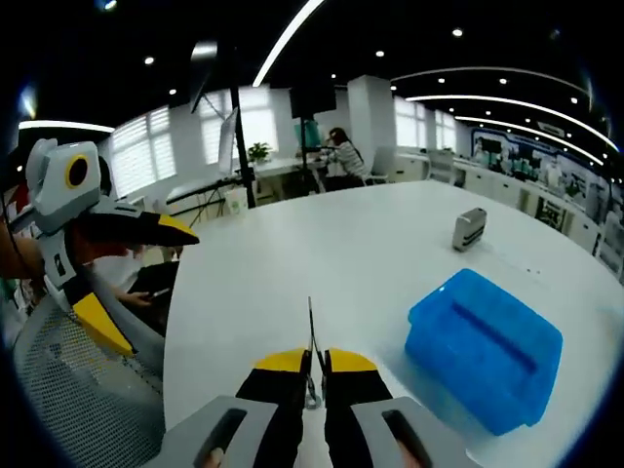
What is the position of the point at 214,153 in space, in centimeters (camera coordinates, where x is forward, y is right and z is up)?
(357.4, -208.0, 198.5)

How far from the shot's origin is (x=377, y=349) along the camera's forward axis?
0.608 ft

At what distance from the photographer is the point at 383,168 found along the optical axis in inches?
82.44

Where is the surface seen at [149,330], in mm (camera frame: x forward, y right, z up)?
(190, -215, -105)

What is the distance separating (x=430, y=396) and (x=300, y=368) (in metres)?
0.144

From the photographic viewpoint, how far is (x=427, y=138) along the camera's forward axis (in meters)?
4.670

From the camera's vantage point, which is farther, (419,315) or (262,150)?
(262,150)

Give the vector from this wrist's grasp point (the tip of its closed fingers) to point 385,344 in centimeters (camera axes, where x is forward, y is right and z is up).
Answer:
(6.4, 7.0, -3.8)

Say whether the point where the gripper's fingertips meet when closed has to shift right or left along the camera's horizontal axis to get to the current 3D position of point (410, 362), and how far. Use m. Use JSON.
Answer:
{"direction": "right", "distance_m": 0.090}

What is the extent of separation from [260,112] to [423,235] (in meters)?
4.547

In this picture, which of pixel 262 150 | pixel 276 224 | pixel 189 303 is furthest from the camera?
pixel 262 150

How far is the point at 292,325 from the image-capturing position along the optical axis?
0.226 metres

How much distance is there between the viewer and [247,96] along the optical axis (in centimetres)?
331.7

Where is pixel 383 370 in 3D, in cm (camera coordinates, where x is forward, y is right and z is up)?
(16.3, 6.5, -11.4)

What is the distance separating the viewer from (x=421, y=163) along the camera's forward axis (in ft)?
8.462

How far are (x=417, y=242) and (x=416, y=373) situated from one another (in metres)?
0.278

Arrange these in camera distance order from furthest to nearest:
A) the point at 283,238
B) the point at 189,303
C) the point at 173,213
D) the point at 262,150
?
the point at 173,213
the point at 262,150
the point at 283,238
the point at 189,303

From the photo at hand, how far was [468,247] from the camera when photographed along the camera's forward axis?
0.325m

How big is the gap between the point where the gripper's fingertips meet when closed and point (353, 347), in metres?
0.085

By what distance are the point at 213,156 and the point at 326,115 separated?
2.681 meters

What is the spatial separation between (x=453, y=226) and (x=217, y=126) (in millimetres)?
4499

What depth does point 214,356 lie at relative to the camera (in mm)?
185

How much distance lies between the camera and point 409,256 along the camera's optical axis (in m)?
0.329

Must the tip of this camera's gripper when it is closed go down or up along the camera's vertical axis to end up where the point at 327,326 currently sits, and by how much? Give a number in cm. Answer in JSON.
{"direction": "down", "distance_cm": 2.5}

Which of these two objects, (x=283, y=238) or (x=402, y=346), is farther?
(x=283, y=238)

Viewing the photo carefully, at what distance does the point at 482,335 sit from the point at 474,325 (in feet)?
0.062

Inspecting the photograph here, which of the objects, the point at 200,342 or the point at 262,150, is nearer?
the point at 200,342
